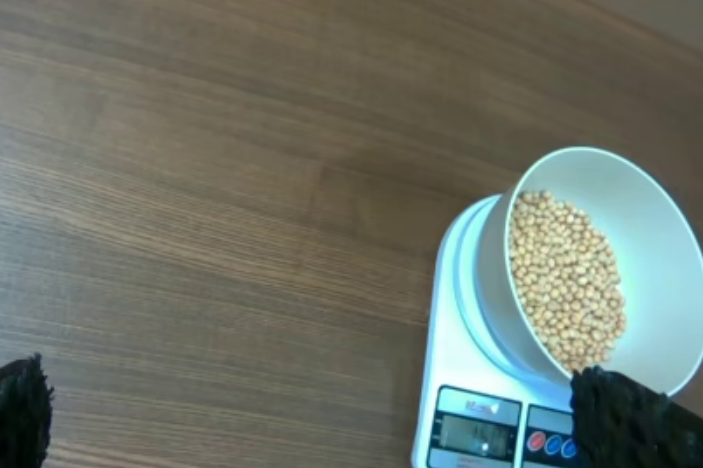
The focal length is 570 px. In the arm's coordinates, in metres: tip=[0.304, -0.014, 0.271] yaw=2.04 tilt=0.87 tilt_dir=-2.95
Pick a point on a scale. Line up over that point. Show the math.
Scale: at (492, 446)
Going straight down, the gripper lands at: (182, 407)
Offset right in the image: about 0.208 m
Offset up in the image: about -0.023 m
Image right, in the arm's axes = (cos(yaw), sin(yaw)) = (cos(2.04), sin(2.04)) = (-0.452, 0.892)
Image up, in the arm's axes = (-sin(yaw), cos(yaw)) = (-0.892, -0.452)
Move = offset right * image right + offset up * image up = 0.208 * (-0.452, 0.892) + (-0.023) * (-0.892, -0.452) = (-0.074, 0.196) m
Goal = tip + move = (0.304, -0.014) + (-0.074, 0.196) = (0.230, 0.182) m
Distance to move = sqrt((-0.074)^2 + 0.196^2) = 0.210 m
Already lined up (within 0.02 m)? 0.210 >= 0.02, so no
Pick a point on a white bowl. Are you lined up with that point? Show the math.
White bowl: at (590, 177)
Going straight down, the gripper lands at: (182, 407)
Offset right in the image: about 0.269 m
Offset up in the image: about 0.160 m
Image right, in the arm's axes = (cos(yaw), sin(yaw)) = (cos(2.04), sin(2.04)) = (-0.452, 0.892)
Image up, in the arm's axes = (-sin(yaw), cos(yaw)) = (-0.892, -0.452)
Move = offset right * image right + offset up * image up = 0.269 * (-0.452, 0.892) + 0.160 * (-0.892, -0.452) = (-0.264, 0.168) m
Goal = tip + move = (0.304, -0.014) + (-0.264, 0.168) = (0.040, 0.154) m
Distance to move = sqrt((-0.264)^2 + 0.168^2) = 0.313 m
Lined up (within 0.02 m)? 0.313 >= 0.02, so no
